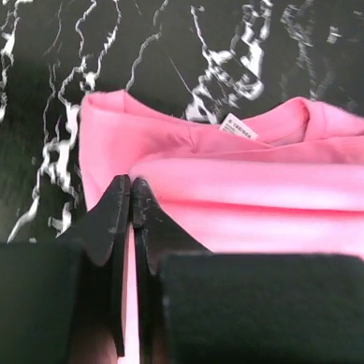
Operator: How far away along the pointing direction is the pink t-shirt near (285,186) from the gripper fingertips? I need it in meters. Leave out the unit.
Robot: 0.044
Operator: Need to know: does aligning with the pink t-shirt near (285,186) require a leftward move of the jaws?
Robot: No
